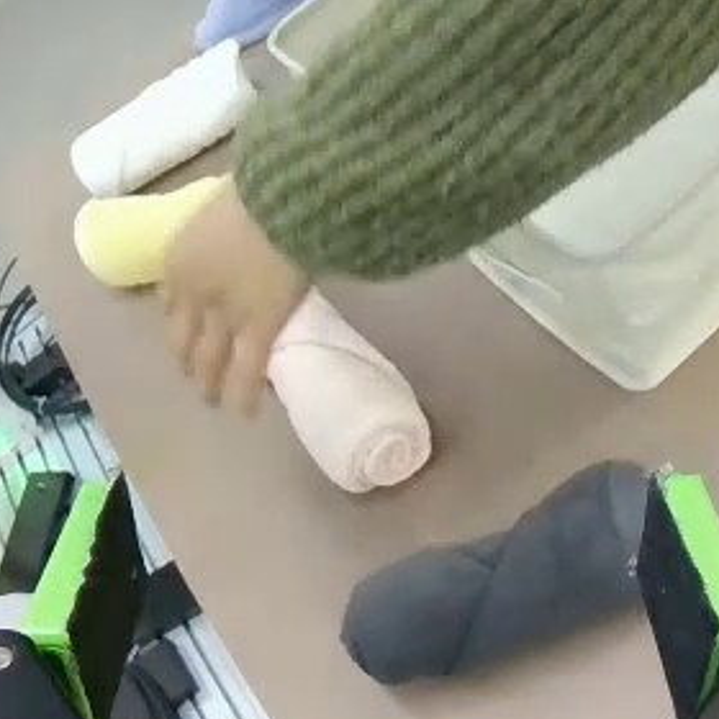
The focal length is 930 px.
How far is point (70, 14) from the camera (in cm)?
363.1
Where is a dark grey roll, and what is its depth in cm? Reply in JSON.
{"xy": [453, 609], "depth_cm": 49.1}
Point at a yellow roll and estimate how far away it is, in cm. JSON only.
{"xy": [121, 234], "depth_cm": 84.4}
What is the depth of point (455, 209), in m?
0.383
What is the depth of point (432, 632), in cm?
49.3
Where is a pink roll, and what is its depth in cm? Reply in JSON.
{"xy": [355, 414], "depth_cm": 60.0}
